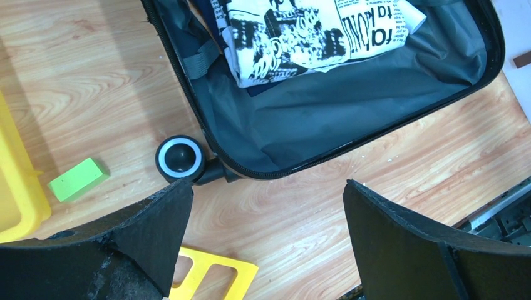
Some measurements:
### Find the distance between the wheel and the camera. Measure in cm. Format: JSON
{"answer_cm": 30.1}

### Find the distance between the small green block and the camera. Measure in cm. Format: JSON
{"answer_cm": 29.4}

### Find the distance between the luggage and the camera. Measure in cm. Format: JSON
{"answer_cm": 35.0}

